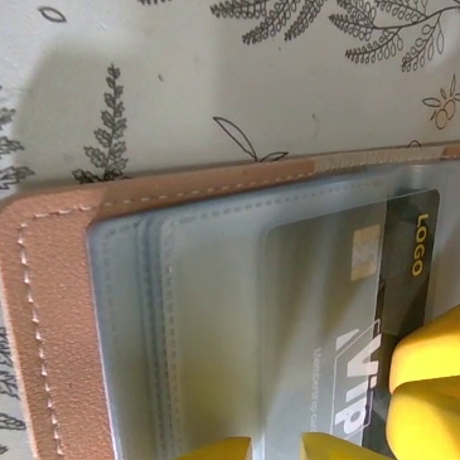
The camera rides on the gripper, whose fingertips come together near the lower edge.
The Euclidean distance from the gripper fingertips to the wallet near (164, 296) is 40mm.
